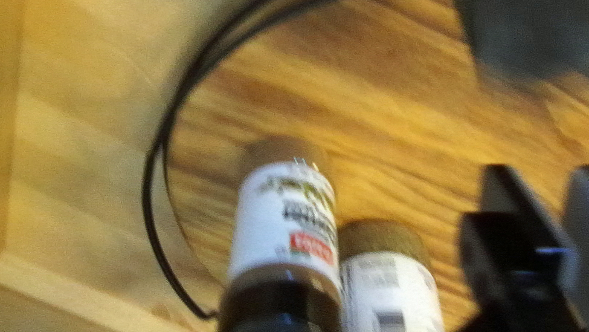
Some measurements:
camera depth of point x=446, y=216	31.4 cm.
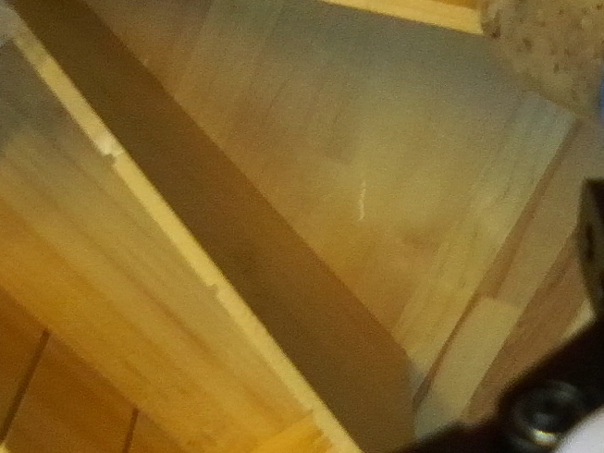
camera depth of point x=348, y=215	45.7 cm.
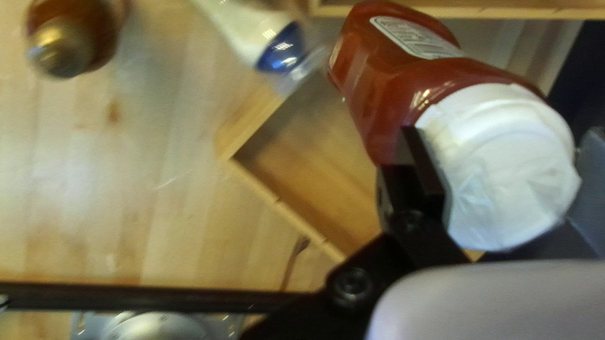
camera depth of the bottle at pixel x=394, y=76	18.1 cm.
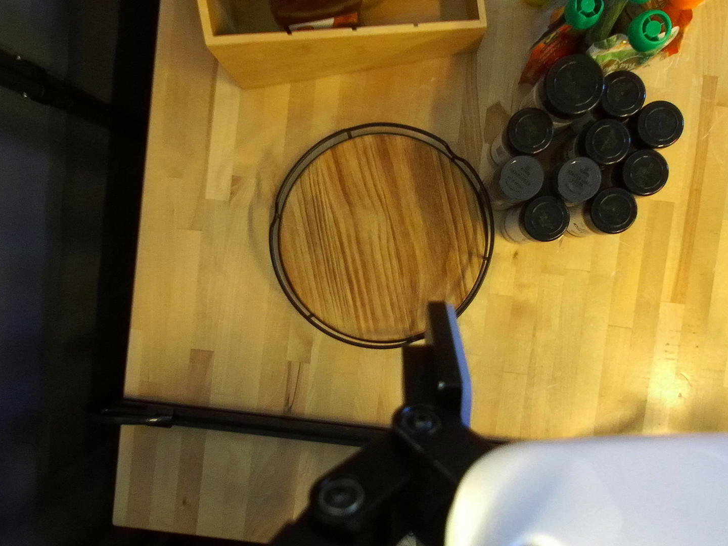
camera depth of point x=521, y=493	7.2 cm.
